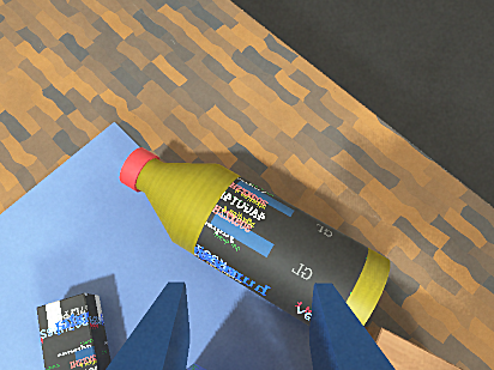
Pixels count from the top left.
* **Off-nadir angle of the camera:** 19°
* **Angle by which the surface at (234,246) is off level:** 32°
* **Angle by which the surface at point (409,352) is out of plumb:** 90°
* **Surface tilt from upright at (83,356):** 90°
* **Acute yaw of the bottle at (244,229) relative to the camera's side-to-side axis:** 31°
